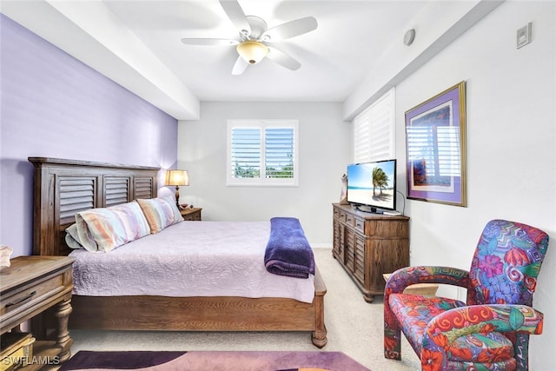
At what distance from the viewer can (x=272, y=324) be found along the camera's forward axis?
1879 millimetres

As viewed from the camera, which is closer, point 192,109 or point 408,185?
point 408,185

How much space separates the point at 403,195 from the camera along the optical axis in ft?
8.80

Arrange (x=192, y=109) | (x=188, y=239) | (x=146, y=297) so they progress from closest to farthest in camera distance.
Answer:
(x=146, y=297) → (x=188, y=239) → (x=192, y=109)

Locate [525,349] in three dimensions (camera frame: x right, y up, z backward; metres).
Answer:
(1.22, -0.81, -1.19)

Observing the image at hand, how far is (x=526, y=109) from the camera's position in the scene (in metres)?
1.39

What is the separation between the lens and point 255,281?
185 centimetres

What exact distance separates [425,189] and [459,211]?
421 millimetres

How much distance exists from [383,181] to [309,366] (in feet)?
6.22

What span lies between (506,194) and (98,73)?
3648mm

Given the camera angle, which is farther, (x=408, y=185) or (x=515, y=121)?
(x=408, y=185)

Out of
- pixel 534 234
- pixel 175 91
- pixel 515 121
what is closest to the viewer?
pixel 534 234

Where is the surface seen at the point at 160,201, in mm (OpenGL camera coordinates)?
(-1450, -193, -2980)

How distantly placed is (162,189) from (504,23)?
418 centimetres

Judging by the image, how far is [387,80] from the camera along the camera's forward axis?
8.98 ft

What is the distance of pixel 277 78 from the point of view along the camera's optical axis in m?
3.41

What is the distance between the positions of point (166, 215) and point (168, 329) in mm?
1352

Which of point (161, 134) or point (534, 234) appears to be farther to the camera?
point (161, 134)

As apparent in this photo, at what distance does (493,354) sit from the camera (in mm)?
1183

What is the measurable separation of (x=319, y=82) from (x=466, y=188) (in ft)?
8.04

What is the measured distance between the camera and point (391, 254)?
2547mm

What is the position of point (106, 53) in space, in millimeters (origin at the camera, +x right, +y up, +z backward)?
(-1521, 1170, -2145)

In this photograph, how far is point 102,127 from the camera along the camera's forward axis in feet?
8.43
